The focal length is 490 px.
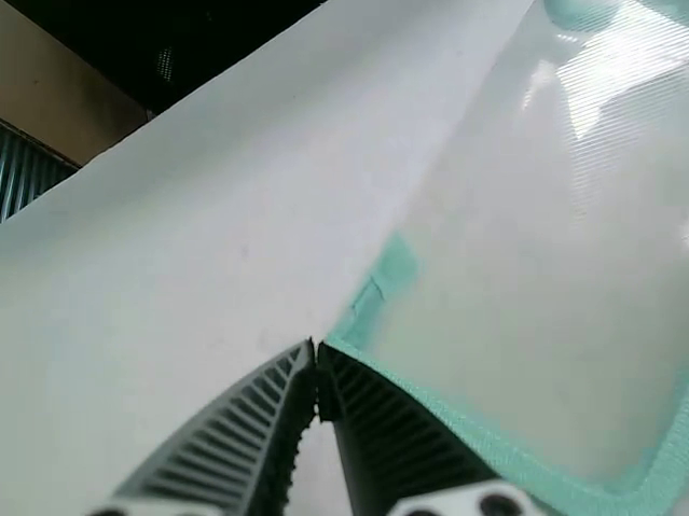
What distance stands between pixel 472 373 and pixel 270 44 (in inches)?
11.97

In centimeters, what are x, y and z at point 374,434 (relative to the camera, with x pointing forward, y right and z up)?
(9.8, 0.6, -3.5)

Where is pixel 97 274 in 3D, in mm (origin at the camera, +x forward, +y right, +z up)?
(329, -166, -11)

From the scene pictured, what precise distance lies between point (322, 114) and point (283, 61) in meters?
0.080

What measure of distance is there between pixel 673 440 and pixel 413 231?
0.130m

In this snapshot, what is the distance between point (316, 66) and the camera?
340 mm

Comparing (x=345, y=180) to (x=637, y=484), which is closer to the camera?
(x=637, y=484)

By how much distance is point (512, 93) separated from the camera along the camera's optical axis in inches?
10.00

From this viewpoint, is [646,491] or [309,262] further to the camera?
[309,262]

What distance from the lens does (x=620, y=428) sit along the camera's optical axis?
162 millimetres

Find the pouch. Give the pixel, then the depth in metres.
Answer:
(517, 268), 0.205 metres

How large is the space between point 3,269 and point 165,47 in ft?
0.881

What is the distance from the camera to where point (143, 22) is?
0.476 meters

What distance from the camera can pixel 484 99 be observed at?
0.853ft

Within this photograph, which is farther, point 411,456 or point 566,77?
point 566,77

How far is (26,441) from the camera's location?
0.912ft

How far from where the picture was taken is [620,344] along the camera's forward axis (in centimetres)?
17.4

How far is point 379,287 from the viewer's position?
22.9 centimetres
